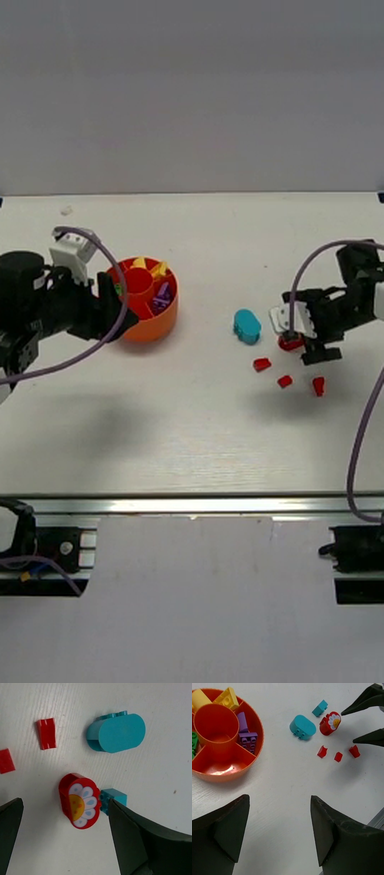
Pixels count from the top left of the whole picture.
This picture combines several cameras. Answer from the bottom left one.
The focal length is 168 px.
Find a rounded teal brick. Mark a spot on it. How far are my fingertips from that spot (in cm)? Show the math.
Where the fingertips would meet: at (64, 802), depth ≈ 14.9 cm
Rounded teal brick: at (116, 732), depth ≈ 18.5 cm
Ahead = object depth − fingertip depth = 18.5 − 14.9 = 3.6 cm
Right of the fingertips ≈ 5.6 cm
Down from the fingertips ≈ -7.3 cm
Straight-line distance = √(ahead² + right² + down²) = √(3.6² + 5.6² + (-7.3)²) = 9.9 cm
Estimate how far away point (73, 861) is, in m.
0.246
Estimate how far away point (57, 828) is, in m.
0.223
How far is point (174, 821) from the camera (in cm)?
30.3
